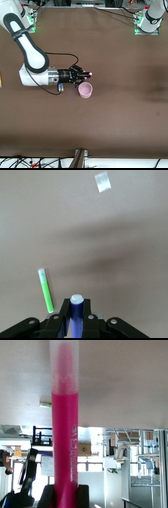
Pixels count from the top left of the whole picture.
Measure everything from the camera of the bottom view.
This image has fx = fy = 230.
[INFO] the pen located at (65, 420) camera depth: 133 millimetres.
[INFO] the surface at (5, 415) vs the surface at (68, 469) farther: The surface at (5, 415).
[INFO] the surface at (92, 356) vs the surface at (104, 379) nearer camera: The surface at (92, 356).
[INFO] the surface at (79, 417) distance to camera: 1094 millimetres.
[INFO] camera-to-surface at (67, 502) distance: 146 millimetres.
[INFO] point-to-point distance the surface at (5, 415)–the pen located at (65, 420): 986 millimetres.
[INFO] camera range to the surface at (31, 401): 818 millimetres.
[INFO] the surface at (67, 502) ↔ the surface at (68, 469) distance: 21 millimetres.
